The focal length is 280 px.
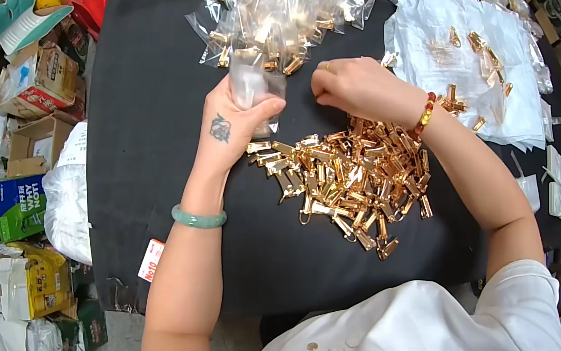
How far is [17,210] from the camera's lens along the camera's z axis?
0.60 meters

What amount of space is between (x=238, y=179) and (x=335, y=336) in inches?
8.28

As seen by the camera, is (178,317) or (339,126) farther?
(339,126)

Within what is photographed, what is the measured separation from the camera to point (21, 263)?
1.685 ft

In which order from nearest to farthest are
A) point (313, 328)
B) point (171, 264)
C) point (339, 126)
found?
point (313, 328) < point (171, 264) < point (339, 126)

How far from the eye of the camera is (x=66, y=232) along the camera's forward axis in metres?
0.34

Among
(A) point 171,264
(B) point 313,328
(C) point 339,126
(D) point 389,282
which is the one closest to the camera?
(B) point 313,328

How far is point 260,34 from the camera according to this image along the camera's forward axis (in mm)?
355

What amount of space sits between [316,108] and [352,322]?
270 millimetres

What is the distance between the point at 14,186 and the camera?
58.8cm

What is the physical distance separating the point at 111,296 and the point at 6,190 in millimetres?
723

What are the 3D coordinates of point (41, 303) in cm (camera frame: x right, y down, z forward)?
(-75.4, 39.4, 55.3)

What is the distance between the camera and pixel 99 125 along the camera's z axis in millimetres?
327

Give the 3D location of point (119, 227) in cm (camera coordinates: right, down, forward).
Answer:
(-20.9, 6.5, 31.0)

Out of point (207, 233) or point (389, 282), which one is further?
point (389, 282)

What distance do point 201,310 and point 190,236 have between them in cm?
8.0

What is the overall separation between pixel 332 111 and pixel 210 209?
0.719 ft

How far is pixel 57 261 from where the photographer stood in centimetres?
68.8

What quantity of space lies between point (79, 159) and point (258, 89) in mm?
310

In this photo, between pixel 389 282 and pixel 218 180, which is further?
pixel 389 282

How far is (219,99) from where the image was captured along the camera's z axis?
0.893ft

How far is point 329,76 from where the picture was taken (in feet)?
0.93

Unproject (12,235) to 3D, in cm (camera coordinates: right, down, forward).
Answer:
(-88.9, 17.1, 57.4)
